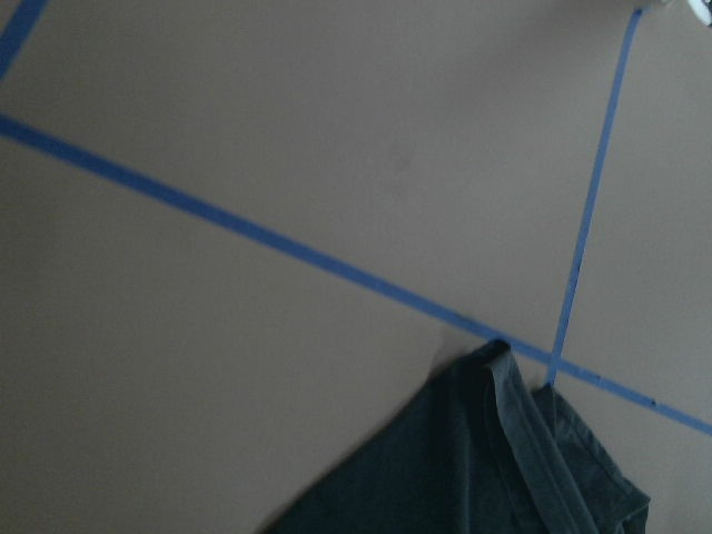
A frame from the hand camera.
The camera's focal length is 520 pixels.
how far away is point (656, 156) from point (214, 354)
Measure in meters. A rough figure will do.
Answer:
around 0.43 meters
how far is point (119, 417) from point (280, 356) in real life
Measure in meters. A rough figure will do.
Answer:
around 0.09 meters
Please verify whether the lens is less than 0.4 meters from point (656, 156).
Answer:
no
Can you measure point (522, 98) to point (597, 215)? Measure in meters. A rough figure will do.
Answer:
around 0.12 meters
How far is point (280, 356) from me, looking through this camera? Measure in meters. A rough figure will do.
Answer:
around 0.30 meters
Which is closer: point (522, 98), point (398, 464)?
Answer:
point (398, 464)
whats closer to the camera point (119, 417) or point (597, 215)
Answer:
point (119, 417)
